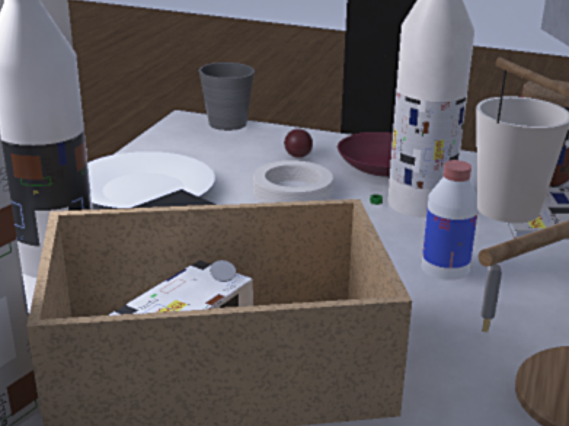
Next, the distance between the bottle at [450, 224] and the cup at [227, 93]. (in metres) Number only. 0.527
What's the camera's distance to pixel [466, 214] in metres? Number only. 0.939
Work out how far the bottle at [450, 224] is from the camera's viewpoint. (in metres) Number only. 0.943
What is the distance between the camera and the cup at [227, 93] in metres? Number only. 1.354
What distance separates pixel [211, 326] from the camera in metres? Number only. 0.683
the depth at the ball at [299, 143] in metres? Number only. 1.266
